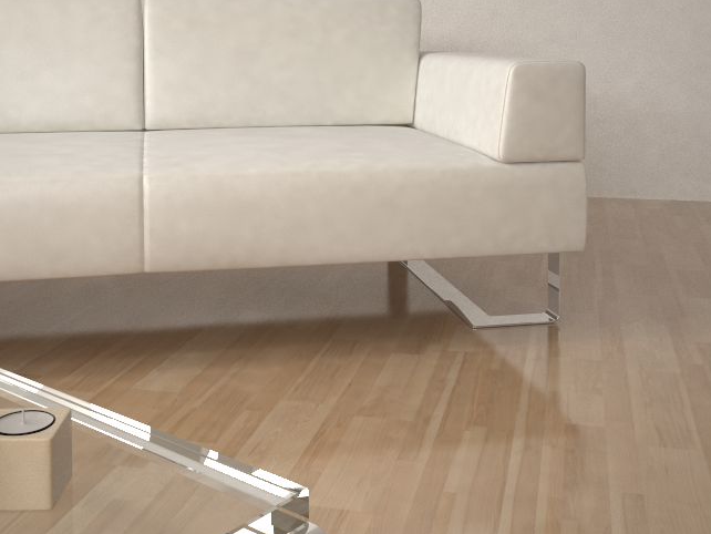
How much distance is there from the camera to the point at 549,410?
1.72 meters

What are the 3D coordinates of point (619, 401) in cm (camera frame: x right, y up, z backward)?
(45, -22, -176)

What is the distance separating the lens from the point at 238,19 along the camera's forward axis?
7.84 ft

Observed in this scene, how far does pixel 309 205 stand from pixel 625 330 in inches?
29.8

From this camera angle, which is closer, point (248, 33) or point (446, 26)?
point (248, 33)

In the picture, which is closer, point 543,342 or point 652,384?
point 652,384

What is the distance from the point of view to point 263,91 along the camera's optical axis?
94.4 inches

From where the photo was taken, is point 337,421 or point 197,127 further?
point 197,127

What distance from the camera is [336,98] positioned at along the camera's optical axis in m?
2.44

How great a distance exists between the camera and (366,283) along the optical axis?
2.52m

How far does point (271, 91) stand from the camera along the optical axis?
2.40m

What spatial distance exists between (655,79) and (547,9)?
472 mm

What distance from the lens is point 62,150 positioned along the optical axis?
6.40ft

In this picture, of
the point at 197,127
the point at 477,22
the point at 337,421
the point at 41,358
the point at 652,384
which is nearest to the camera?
the point at 337,421

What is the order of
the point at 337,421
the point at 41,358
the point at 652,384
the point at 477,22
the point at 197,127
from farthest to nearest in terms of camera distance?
the point at 477,22 > the point at 197,127 > the point at 41,358 > the point at 652,384 > the point at 337,421

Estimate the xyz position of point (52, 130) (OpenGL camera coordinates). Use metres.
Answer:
(-0.73, 0.33, -2.31)

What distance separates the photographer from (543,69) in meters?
1.90

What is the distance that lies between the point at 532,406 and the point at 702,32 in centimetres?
227

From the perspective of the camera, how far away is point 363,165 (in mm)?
1890

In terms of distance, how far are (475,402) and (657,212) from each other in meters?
1.92

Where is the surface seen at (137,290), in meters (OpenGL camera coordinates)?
(-0.54, -0.06, -2.44)

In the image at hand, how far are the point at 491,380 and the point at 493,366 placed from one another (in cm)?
8

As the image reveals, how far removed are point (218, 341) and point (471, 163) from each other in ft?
2.09
